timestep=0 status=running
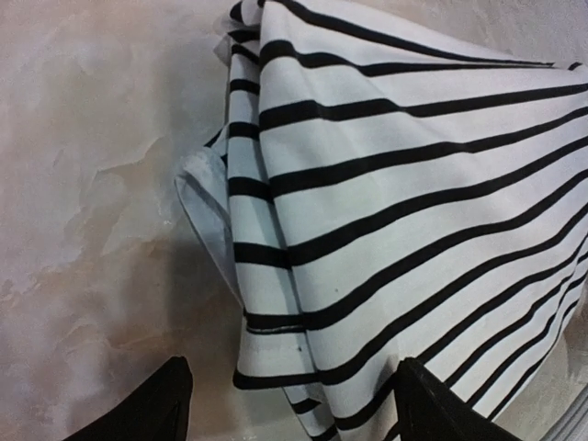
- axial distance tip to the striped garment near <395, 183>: 0.04m.
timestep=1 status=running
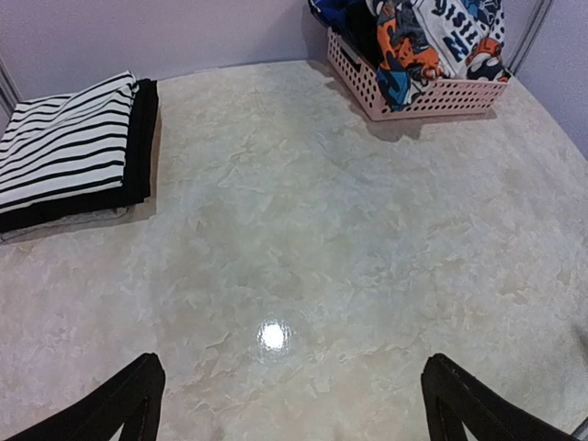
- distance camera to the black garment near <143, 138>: 0.34m.
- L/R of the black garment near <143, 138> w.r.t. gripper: Left.
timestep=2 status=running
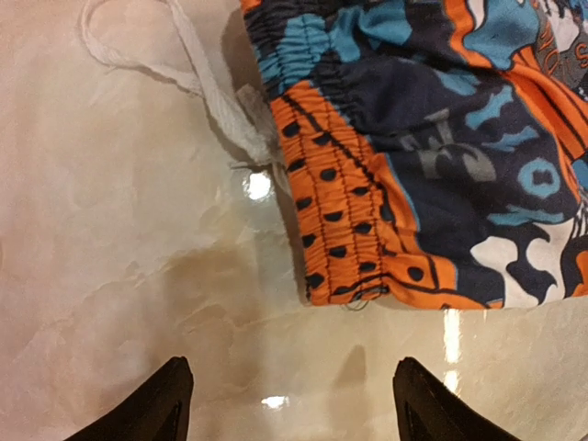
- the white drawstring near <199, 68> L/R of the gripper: Left.
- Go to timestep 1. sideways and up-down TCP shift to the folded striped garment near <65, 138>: Left 0.26m and up 0.05m.
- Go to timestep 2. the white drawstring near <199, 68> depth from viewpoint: 0.12m.
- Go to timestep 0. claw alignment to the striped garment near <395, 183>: Right 0.04m and up 0.05m.
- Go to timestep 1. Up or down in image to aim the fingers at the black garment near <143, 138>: Up.
